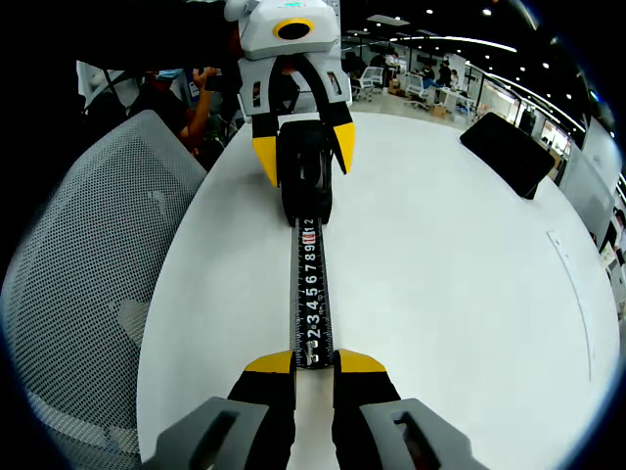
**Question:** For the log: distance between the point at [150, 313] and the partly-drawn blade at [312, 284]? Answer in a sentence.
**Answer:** The real-world distance between the point at [150, 313] and the partly-drawn blade at [312, 284] is approximately 15.7 cm.

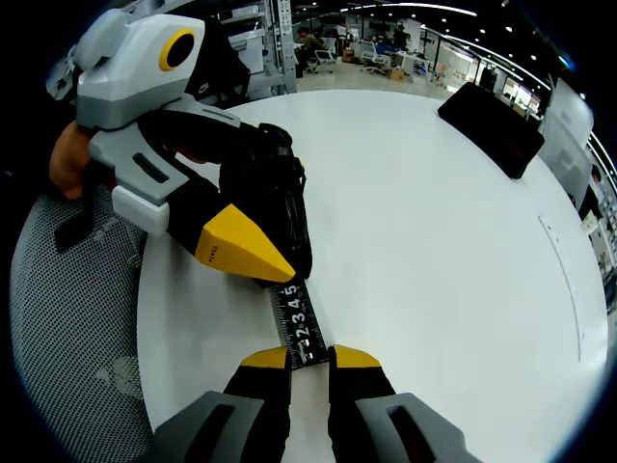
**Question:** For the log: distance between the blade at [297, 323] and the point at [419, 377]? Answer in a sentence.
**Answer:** The real-world distance between the blade at [297, 323] and the point at [419, 377] is approximately 10.1 cm.

